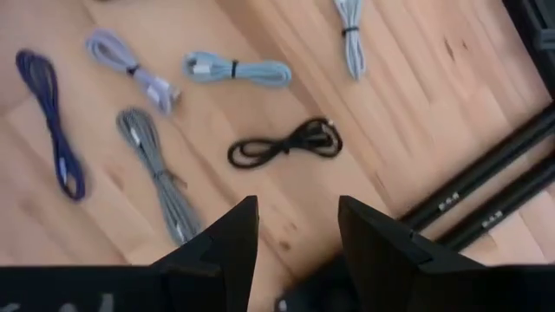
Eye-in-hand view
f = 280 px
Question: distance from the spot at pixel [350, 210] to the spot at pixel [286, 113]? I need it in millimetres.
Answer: I get 229 mm.

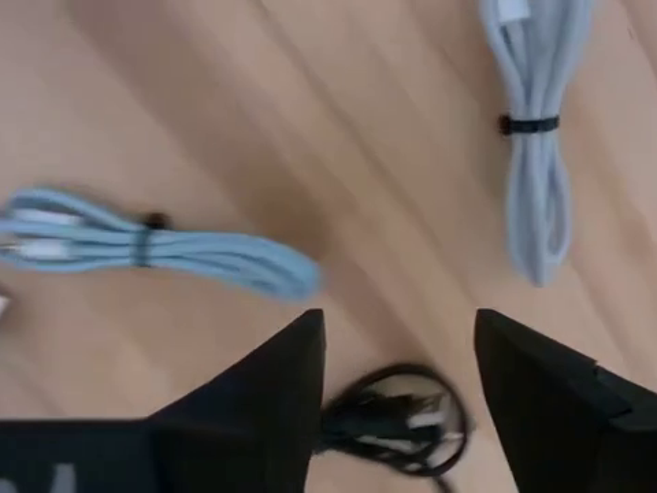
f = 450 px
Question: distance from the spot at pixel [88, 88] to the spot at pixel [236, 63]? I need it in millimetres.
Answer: I get 50 mm.

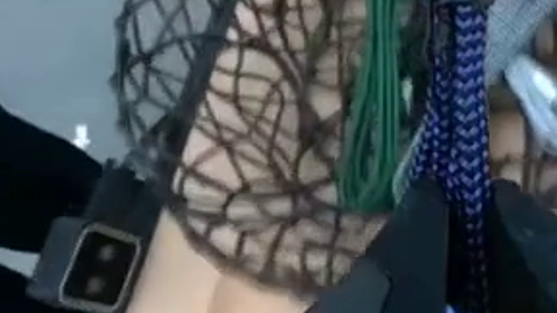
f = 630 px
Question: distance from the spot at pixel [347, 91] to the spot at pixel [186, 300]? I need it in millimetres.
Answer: I get 155 mm.

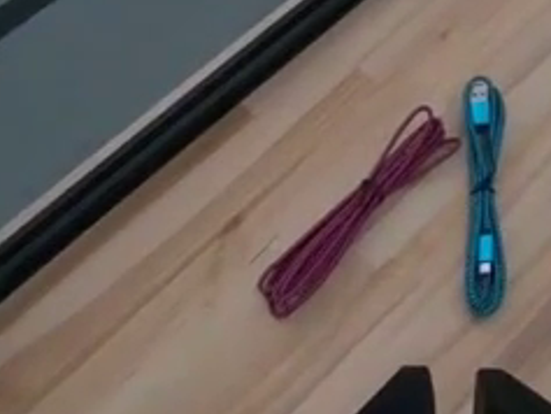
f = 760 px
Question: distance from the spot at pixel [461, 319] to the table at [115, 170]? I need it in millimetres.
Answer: I get 246 mm.

